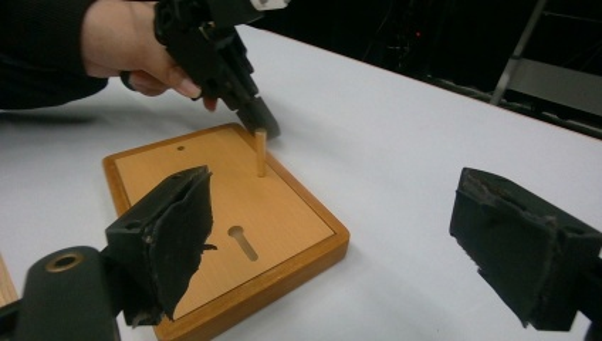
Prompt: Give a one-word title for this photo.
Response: Pegboard

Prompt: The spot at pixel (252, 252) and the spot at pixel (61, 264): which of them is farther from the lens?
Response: Of the spot at pixel (252, 252) and the spot at pixel (61, 264), the one with the larger depth is the spot at pixel (252, 252).

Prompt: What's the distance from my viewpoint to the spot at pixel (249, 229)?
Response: The z-distance from the camera to the spot at pixel (249, 229) is 19.6 cm.

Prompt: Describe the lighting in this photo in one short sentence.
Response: The white tabletop is lit well enough to see clearly, while the background is very dark.

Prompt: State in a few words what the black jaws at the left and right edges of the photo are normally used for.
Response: Gripping and holding objects

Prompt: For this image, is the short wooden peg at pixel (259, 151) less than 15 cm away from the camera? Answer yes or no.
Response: No

